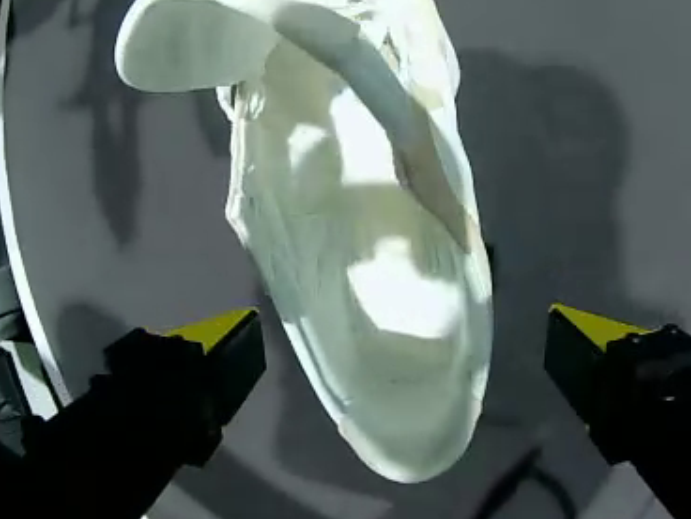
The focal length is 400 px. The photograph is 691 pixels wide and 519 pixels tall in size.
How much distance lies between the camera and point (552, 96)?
0.634 feet

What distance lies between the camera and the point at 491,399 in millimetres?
243

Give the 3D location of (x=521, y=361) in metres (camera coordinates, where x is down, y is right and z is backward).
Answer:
(0.070, 0.108, -0.233)

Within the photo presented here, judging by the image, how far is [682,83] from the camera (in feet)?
0.565

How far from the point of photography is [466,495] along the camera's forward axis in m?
0.268

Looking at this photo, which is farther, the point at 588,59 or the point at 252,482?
the point at 252,482

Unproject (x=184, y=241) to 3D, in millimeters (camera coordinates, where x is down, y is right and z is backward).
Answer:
(-8, -107, -252)

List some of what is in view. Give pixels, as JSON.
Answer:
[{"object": "tongue", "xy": [199, 21]}, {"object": "sneaker", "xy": [359, 228]}]

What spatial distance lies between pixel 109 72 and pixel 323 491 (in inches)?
14.06

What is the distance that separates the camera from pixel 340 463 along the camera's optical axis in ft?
0.901

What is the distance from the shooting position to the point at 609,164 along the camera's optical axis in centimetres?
19.6

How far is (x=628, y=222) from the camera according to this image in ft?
0.662

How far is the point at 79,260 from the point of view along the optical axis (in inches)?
10.91

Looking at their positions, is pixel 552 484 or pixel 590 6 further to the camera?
pixel 552 484

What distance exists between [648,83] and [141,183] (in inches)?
13.60

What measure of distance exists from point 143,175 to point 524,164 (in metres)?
0.247

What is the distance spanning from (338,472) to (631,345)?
0.261 meters

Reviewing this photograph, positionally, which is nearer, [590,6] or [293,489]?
[590,6]
